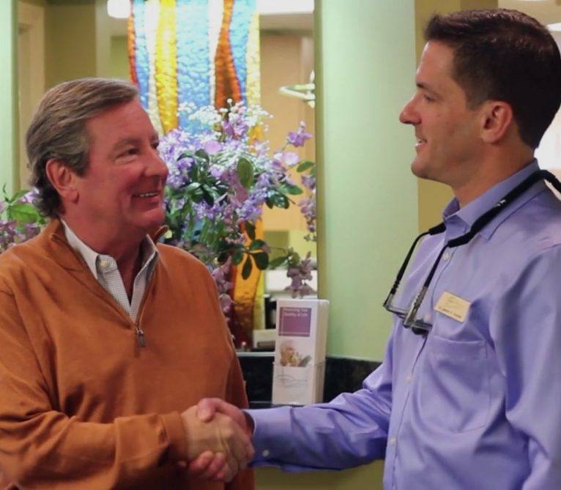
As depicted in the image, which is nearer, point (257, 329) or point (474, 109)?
point (474, 109)

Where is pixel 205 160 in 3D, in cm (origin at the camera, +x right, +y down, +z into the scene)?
(-21, -24, 280)

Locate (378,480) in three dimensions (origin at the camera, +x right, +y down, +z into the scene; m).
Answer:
(0.26, 0.62, 2.65)

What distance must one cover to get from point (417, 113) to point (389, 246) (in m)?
0.98

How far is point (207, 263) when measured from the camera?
9.18 feet

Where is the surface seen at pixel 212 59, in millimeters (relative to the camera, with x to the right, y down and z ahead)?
(-202, -553, 2996)

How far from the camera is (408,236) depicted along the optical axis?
8.30ft

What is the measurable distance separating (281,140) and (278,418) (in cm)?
123

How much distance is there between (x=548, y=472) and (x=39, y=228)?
1707 mm

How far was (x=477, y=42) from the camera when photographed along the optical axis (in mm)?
1595

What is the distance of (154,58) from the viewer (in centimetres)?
302

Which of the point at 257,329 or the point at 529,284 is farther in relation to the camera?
the point at 257,329

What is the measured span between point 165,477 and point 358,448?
0.37 metres

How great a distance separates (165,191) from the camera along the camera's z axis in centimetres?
274

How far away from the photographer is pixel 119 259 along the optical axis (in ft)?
5.87

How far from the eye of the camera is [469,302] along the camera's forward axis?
1503 mm

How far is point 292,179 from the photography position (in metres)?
2.90

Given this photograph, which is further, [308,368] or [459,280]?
[308,368]

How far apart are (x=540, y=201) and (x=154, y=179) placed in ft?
2.19

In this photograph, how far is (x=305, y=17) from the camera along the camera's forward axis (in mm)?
2885

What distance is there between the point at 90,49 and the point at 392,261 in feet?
3.86
